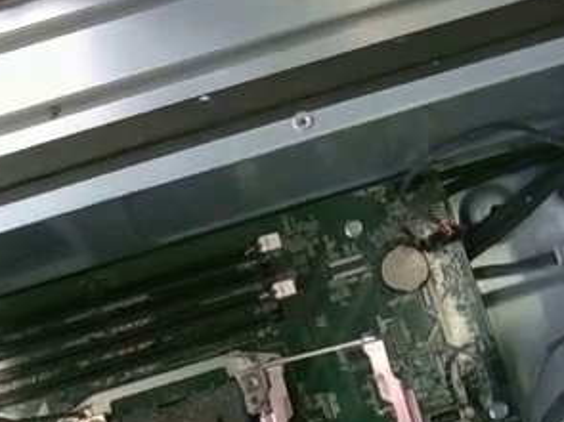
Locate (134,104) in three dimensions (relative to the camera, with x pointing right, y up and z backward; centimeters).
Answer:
(-7.2, 5.2, -37.2)

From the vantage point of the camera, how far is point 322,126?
19.7 cm

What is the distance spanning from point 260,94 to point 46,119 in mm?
203

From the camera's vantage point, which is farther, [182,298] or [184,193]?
[182,298]

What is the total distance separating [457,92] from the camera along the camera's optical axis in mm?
202

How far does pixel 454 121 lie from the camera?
0.28 meters

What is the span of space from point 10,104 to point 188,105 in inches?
8.02

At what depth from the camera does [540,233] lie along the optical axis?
1.221 feet

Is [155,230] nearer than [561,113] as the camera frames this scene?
Yes

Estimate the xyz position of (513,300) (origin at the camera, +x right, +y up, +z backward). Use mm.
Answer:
(105, -42, -362)

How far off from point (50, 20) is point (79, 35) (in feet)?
0.05

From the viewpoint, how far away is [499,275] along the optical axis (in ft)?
1.19

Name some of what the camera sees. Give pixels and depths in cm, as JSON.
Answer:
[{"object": "cpu cover", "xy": [343, 407], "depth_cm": 32.9}]

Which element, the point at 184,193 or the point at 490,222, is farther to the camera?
the point at 490,222

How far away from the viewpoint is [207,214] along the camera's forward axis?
0.30 metres

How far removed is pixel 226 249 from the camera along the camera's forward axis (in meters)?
0.34

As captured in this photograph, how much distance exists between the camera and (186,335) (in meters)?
0.33
